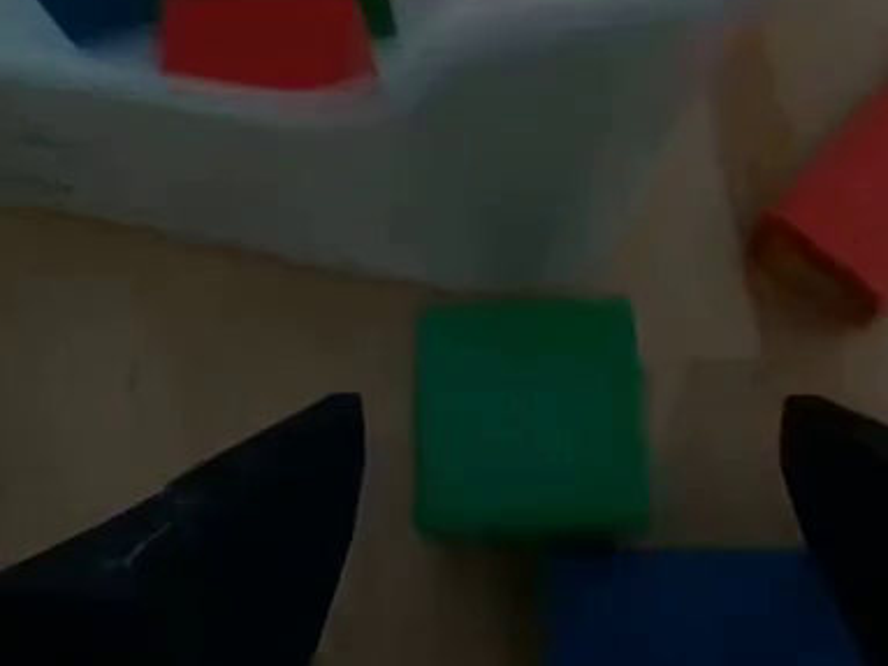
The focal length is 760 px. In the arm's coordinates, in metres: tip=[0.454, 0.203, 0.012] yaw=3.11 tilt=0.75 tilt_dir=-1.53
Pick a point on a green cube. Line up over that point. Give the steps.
Green cube: at (529, 418)
Going straight down, the gripper lands at: (580, 422)
Gap right in the image ≈ -0.007 m
Gap up in the image ≈ -0.002 m
Image right, in the arm's axes = (cos(yaw), sin(yaw)) = (cos(3.11), sin(3.11)) = (-1.000, 0.032)
Image up, in the arm's axes = (-sin(yaw), cos(yaw)) = (-0.032, -1.000)
Move = gap right * image right + gap up * image up = -0.007 * (-1.000, 0.032) + (-0.002) * (-0.032, -1.000) = (0.007, 0.002) m
Goal = tip + move = (0.454, 0.203) + (0.007, 0.002) = (0.461, 0.205) m
Distance to move = sqrt(0.007^2 + 0.002^2) = 0.007 m
Lined up to begin with (within 0.02 m)? 0.007 < 0.02, so yes
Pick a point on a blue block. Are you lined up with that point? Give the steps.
Blue block: at (710, 627)
Going straight down, the gripper lands at: (580, 422)
Gap right in the image ≈ 0.017 m
Gap up in the image ≈ -0.027 m
Image right, in the arm's axes = (cos(yaw), sin(yaw)) = (cos(3.11), sin(3.11)) = (-1.000, 0.032)
Image up, in the arm's axes = (-sin(yaw), cos(yaw)) = (-0.032, -1.000)
Move = gap right * image right + gap up * image up = 0.017 * (-1.000, 0.032) + (-0.027) * (-0.032, -1.000) = (-0.016, 0.028) m
Goal = tip + move = (0.454, 0.203) + (-0.016, 0.028) = (0.438, 0.231) m
Distance to move = sqrt((-0.016)^2 + 0.028^2) = 0.032 m
Lined up (within 0.02 m)? 0.032 >= 0.02, so no
